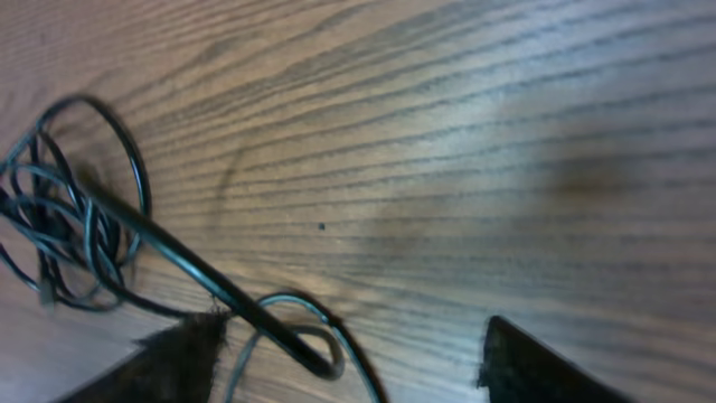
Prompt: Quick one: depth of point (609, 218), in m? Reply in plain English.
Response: The camera is separated from point (609, 218) by 0.125 meters.

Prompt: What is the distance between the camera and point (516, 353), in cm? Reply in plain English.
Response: Measured from the camera, point (516, 353) is 7.5 centimeters away.

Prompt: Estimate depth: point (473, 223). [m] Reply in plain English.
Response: From the lens, point (473, 223) is about 0.146 meters away.

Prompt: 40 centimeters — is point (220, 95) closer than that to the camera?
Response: yes

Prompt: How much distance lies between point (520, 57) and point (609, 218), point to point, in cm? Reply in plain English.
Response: The Euclidean distance from point (520, 57) to point (609, 218) measures 6.4 centimeters.

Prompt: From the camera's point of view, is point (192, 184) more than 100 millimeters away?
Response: yes

